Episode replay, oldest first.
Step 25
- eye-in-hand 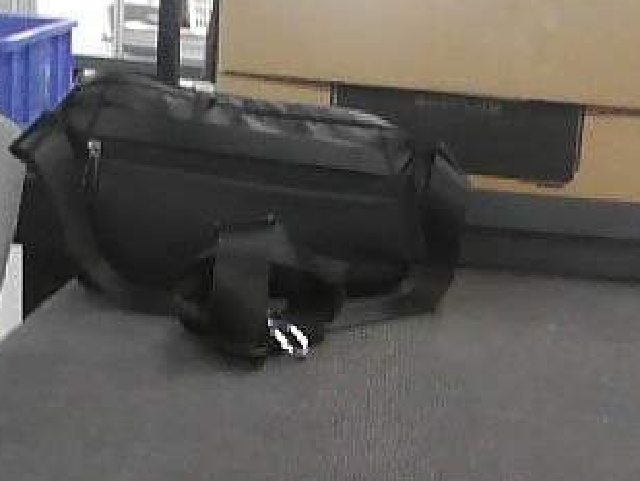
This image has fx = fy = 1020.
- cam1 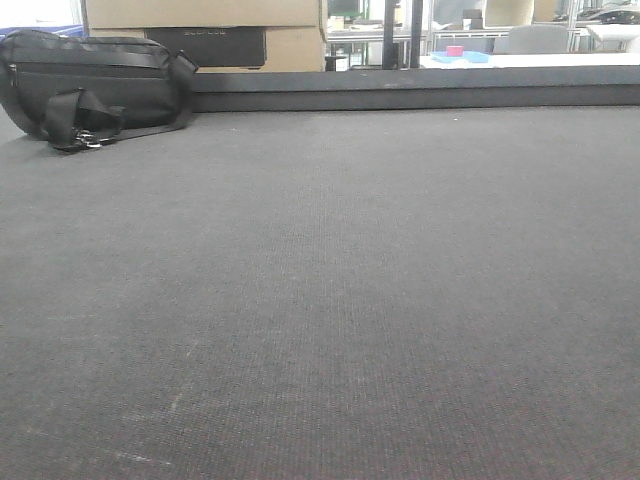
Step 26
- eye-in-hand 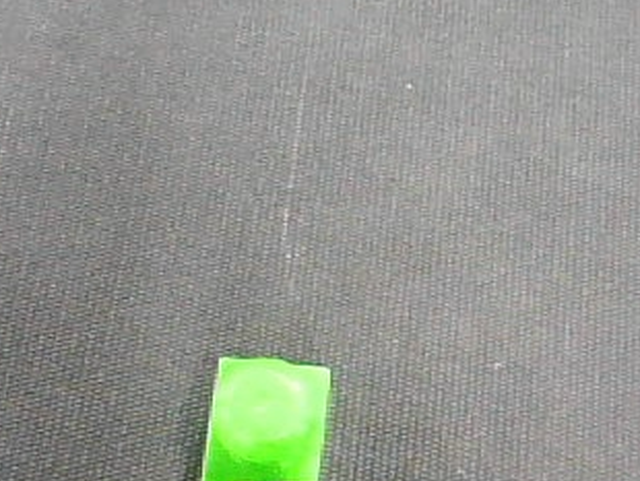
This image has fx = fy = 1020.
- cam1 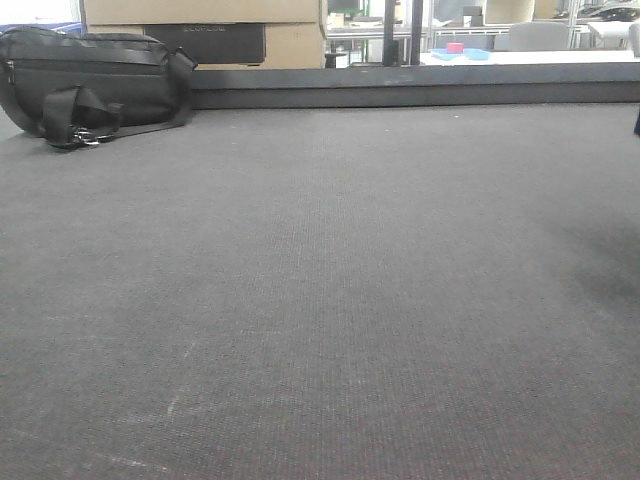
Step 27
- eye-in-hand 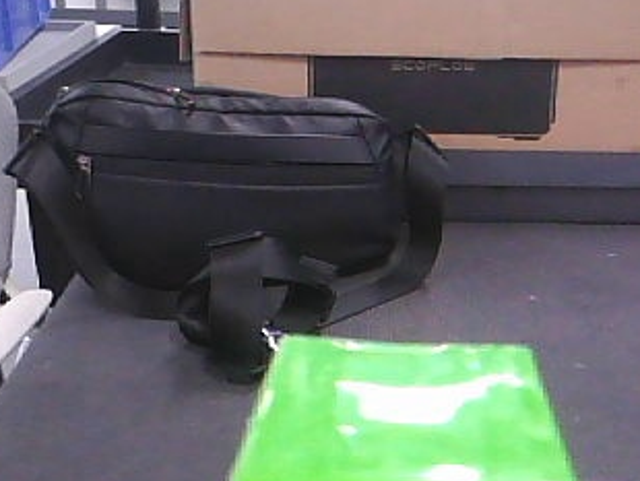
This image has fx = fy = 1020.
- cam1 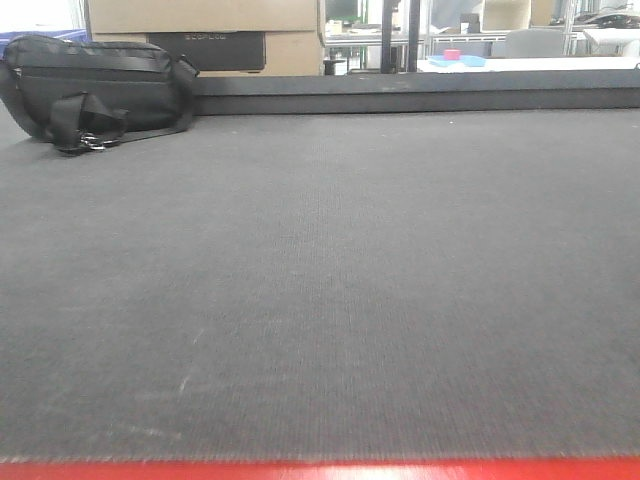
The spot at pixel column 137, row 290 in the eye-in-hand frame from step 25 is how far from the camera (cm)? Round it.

Roughly 80 cm.

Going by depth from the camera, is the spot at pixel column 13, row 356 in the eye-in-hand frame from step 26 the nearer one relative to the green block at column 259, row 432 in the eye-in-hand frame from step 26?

Nope

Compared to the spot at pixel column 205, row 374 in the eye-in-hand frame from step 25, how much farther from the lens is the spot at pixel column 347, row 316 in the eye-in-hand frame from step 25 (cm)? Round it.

Looks like 12 cm.

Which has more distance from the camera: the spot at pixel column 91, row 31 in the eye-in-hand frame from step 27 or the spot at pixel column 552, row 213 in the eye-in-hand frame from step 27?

It's the spot at pixel column 91, row 31 in the eye-in-hand frame from step 27.

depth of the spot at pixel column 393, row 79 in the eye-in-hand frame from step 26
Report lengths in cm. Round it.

Depth: 34 cm.

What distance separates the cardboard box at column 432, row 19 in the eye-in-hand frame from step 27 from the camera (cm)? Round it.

I'd say 95 cm.

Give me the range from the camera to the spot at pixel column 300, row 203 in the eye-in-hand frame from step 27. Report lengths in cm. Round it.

Approximately 85 cm.

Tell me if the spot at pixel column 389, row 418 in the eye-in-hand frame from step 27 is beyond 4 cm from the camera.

Yep

